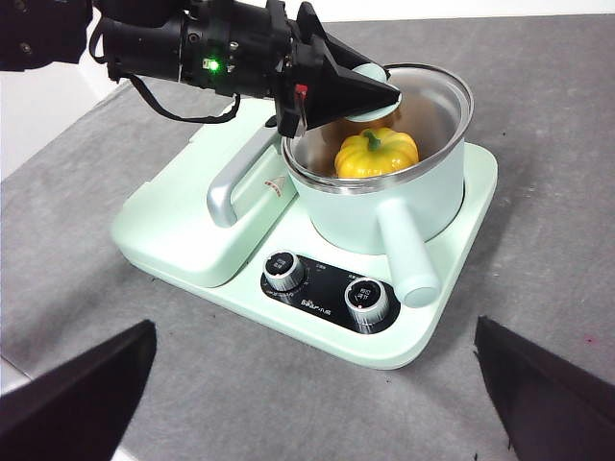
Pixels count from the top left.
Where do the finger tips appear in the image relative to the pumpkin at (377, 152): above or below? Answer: Below
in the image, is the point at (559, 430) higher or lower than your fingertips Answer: Lower
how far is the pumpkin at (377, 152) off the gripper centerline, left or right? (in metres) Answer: Right by 0.056 metres
